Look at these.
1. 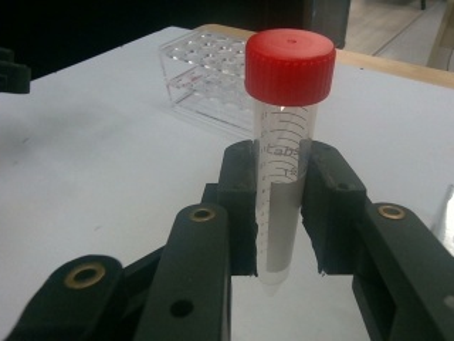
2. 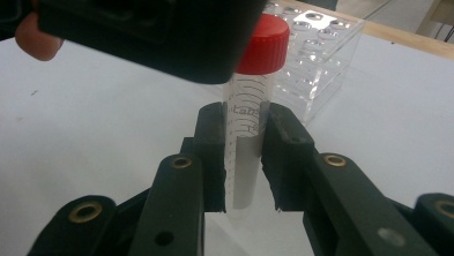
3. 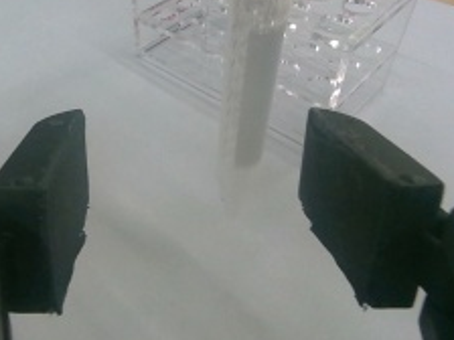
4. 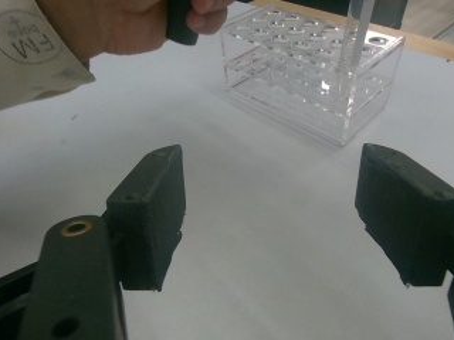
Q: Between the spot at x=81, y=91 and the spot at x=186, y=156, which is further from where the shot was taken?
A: the spot at x=81, y=91
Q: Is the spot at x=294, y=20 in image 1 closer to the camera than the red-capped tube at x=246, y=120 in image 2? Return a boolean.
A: false
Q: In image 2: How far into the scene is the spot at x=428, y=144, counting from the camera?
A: approx. 0.217m
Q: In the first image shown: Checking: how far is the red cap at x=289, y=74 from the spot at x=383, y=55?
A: approx. 2.415m
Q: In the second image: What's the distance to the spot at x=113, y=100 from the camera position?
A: approx. 0.256m
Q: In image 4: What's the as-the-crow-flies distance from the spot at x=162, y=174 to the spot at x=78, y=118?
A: approx. 0.298m
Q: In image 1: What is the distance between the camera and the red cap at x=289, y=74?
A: approx. 0.064m
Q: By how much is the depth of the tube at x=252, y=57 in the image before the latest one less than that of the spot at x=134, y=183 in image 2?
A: 0.064m
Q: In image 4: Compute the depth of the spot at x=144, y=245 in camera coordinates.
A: approx. 0.075m
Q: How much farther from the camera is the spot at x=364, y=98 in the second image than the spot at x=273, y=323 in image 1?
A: 0.070m
